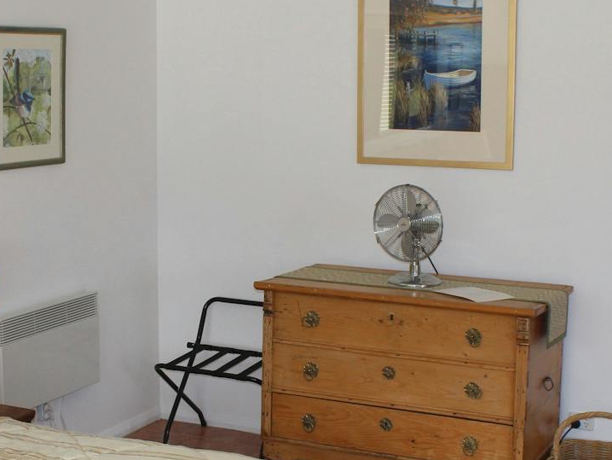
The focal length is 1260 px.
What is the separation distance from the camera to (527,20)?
5.45 m

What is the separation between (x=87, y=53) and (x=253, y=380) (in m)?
1.63

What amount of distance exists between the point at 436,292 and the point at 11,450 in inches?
79.7

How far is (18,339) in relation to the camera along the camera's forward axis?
515cm

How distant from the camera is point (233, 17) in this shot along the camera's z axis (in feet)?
19.6

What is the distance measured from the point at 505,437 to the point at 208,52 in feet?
7.66

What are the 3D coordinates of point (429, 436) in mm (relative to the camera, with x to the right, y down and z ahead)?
(501, 841, 5127)

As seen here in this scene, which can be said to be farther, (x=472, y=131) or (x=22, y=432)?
(x=472, y=131)

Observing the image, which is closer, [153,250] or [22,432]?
[22,432]

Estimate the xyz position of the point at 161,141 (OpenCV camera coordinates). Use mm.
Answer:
(-713, -437, 6199)

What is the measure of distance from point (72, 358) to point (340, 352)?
3.97 feet

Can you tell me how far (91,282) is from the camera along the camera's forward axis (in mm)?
5739

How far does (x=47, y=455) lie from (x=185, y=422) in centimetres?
259

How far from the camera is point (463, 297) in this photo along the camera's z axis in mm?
5043

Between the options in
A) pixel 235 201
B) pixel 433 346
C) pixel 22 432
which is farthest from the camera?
pixel 235 201

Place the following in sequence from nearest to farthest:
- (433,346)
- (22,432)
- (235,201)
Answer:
(22,432) < (433,346) < (235,201)

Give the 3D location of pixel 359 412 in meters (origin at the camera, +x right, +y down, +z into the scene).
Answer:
(0.22, 0.76, 5.24)

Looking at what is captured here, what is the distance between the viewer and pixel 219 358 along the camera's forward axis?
614 cm

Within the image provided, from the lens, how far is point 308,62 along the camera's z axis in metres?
5.86

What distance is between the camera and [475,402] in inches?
198

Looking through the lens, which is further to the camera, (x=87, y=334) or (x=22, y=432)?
(x=87, y=334)

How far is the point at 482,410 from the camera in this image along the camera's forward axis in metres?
5.02

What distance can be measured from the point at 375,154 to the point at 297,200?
1.49 feet
